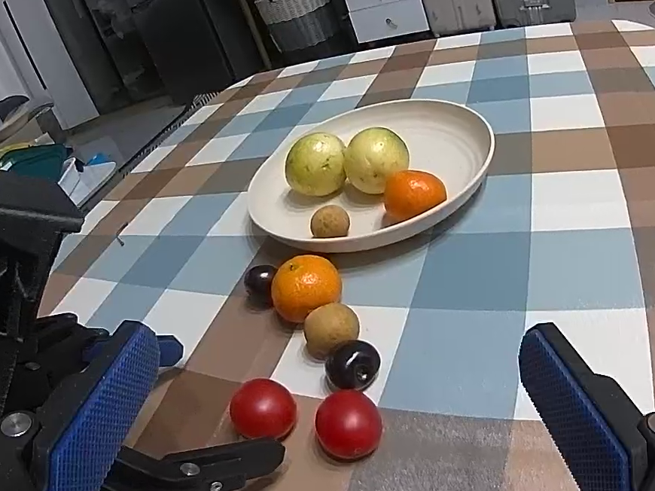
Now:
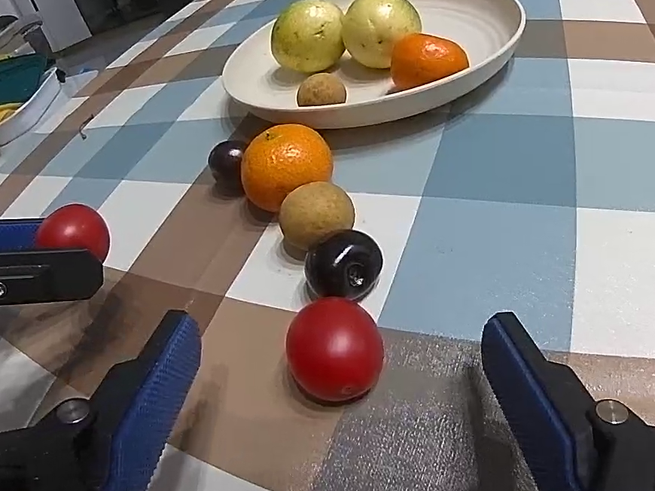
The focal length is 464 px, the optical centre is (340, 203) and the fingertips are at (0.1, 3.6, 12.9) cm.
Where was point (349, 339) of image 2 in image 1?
[358, 417]
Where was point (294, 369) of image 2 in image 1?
[321, 438]
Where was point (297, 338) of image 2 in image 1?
[322, 417]
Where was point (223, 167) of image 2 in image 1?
[255, 286]
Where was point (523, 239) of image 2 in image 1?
[486, 338]
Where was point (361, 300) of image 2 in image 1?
[366, 389]
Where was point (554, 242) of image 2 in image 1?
[508, 340]
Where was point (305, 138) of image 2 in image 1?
[320, 268]
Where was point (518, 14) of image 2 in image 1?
[489, 138]
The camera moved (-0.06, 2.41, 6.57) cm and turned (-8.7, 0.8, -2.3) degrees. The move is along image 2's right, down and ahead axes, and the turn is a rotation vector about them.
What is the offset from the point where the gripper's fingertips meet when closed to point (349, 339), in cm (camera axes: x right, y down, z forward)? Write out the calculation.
In image 1: (358, 417)
Lens distortion: too large to triangulate
Depth ≈ 12.7 cm
Right of the camera = (x − centre x) × depth ÷ focal length = (349 − 340) × 12.7 ÷ 464 = 0.2 cm
Down from the camera = (y − centre y) × depth ÷ focal length = (339 − 203) × 12.7 ÷ 464 = 3.7 cm
From the fingertips = (right, down, depth) − fingertips = (0.2, 3.7, 12.7) − (0.1, 3.6, 12.9) = (0.1, 0.1, -0.2) cm
Between the fingers? yes
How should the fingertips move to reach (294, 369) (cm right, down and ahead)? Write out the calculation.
In image 1: (321, 438)
Lens distortion: too large to triangulate
Depth ≈ 13.2 cm
Right of the camera ≈ -1.4 cm
Down from the camera ≈ 4.9 cm
From the fingertips = (right, down, depth) − fingertips = (-1.4, 4.9, 13.2) − (0.1, 3.6, 12.9) = (-1.5, 1.3, 0.3) cm
Between the fingers? maybe
